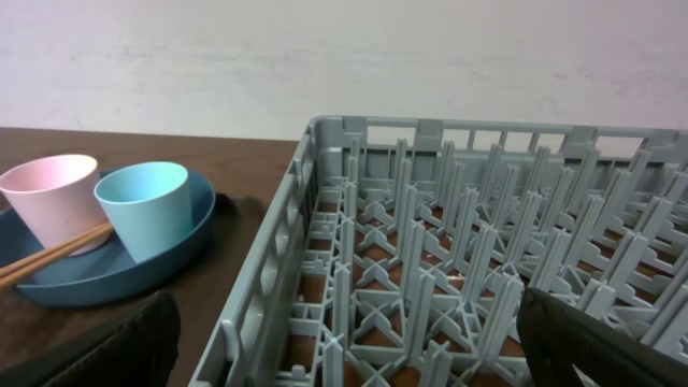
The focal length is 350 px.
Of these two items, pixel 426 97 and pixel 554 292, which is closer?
pixel 554 292

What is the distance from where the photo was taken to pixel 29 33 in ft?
1.91

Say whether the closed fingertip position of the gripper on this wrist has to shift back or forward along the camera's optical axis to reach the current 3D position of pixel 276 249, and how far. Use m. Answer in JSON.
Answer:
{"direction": "forward", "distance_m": 0.158}

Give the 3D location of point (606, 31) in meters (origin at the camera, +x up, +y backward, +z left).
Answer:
(0.233, -0.502, -0.387)

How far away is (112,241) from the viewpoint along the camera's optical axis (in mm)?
368

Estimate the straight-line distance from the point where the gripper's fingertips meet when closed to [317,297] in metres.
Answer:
0.23

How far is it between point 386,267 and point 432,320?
7.0 centimetres

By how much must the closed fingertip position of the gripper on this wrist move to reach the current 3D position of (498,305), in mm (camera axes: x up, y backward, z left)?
(-40, -132, -103)

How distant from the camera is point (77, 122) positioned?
0.65 meters

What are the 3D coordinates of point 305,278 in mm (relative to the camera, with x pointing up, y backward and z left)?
(-82, -331, 33)

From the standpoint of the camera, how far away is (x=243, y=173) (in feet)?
1.71

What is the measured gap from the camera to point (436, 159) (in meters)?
0.46

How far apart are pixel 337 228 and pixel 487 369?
0.621 feet

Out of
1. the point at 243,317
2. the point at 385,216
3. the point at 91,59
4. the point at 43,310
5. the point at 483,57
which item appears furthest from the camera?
the point at 91,59

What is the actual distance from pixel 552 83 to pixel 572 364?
582 mm

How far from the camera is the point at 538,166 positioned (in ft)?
1.44

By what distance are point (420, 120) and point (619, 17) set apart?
342 mm

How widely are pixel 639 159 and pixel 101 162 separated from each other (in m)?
0.74

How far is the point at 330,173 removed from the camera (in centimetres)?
47.5

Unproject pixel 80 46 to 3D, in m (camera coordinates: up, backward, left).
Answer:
(0.245, -0.583, 0.440)

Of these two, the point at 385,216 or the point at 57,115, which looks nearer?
the point at 385,216

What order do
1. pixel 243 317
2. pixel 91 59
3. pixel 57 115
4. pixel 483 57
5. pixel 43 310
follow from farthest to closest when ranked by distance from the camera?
pixel 57 115 > pixel 91 59 > pixel 483 57 > pixel 43 310 > pixel 243 317

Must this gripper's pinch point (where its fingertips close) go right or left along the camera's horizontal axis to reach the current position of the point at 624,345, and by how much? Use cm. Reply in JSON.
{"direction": "right", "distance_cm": 5.2}

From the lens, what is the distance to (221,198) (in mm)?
444

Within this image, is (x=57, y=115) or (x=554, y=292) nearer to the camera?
(x=554, y=292)

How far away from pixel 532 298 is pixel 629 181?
14.61 inches

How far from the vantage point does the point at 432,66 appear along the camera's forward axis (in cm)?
54.6
